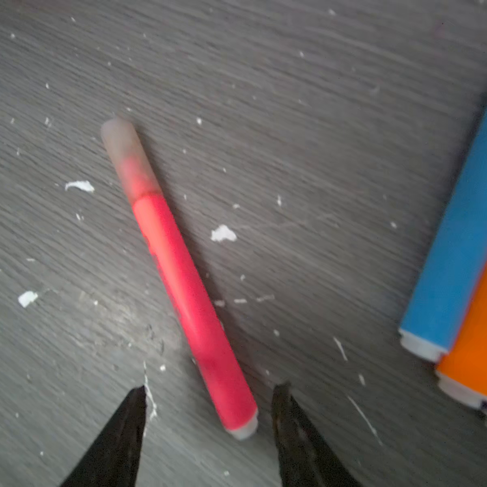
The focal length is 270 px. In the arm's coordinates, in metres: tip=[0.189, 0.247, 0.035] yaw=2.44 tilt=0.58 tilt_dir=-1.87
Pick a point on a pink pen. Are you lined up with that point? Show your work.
Pink pen: pixel (220, 369)
Spot straight below the gripper: (215, 386)
Error right in the image ≈ 0.001 m
Error up in the image ≈ 0.006 m
Image right, in the arm's axes = (cos(yaw), sin(yaw)) = (cos(2.44), sin(2.44)) = (-0.764, 0.645)
Image up, in the arm's axes = (-sin(yaw), cos(yaw)) = (-0.645, -0.764)
Move = error right * image right + error up * image up = 0.001 * (-0.764, 0.645) + 0.006 * (-0.645, -0.764) = (-0.005, -0.004) m
Goal = tip + move = (0.189, 0.247) + (-0.005, -0.004) = (0.184, 0.243) m
Distance to move = sqrt((-0.005)^2 + (-0.004)^2) = 0.006 m
Lined up (within 0.02 m)? 0.006 < 0.02, so yes
